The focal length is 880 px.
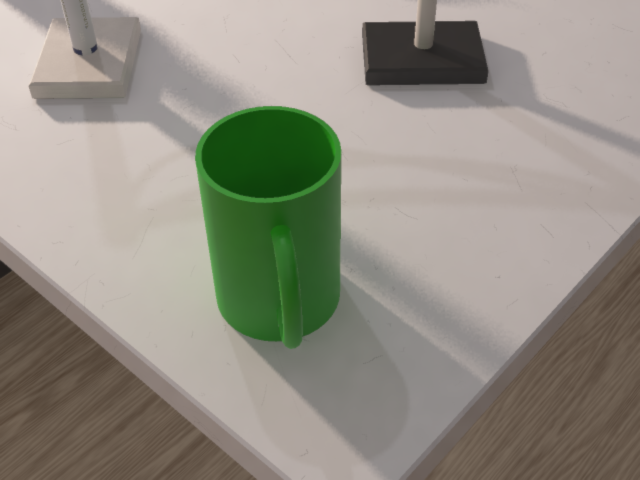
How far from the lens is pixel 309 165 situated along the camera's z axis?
1.581 ft

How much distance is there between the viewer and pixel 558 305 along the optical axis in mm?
509

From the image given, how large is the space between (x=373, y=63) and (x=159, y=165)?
175mm

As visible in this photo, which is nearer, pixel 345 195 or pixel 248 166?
pixel 248 166

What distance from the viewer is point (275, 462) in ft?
1.451

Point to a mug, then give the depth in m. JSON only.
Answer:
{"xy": [262, 226], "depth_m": 0.426}

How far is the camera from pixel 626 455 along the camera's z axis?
4.332 ft

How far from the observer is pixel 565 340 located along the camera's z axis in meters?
1.467

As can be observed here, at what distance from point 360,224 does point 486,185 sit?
0.090 meters

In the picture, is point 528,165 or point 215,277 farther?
point 528,165

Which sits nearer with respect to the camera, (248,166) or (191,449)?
(248,166)

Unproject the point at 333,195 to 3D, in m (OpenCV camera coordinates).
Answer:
(0.007, -0.022, 0.438)

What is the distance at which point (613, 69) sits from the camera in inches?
26.11

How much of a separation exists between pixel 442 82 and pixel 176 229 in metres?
0.231

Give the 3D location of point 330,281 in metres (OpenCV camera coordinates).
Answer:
(0.006, 0.023, 0.481)

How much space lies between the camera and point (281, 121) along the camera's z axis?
0.467 meters

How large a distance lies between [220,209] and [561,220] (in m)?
0.237

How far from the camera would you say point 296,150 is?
479mm
